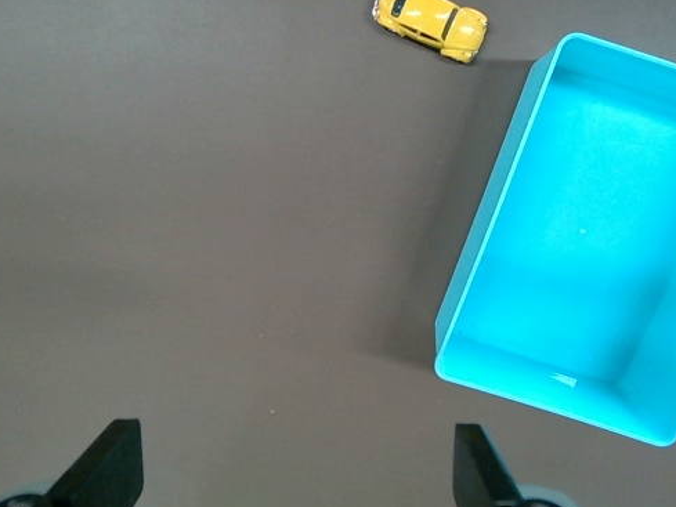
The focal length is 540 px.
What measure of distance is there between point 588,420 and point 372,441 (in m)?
0.250

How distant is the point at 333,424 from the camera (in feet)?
2.096

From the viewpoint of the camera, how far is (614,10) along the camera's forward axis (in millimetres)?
507

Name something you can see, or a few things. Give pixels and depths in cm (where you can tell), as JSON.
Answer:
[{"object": "yellow beetle car", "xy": [429, 21], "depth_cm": 49.7}, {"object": "bin", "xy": [485, 254]}]

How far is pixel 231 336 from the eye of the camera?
619mm

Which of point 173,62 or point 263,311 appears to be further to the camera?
point 263,311

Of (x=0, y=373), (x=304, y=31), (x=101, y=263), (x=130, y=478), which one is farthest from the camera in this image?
(x=0, y=373)

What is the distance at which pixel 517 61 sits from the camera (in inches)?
20.68

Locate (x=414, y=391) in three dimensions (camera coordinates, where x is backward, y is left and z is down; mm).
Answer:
(-621, -88, 159)

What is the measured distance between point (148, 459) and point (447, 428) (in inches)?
14.54

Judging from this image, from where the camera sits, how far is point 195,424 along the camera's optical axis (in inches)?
25.65

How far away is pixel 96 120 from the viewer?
0.567m

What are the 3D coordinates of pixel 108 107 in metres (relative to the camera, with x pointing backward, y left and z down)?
(-0.562, 0.244, -0.156)

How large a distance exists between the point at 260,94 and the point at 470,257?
0.882 feet

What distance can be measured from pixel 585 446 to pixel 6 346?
697mm

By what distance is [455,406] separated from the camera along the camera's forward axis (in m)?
0.622

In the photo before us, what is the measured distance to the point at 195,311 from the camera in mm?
614

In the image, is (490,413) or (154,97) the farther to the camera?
(490,413)
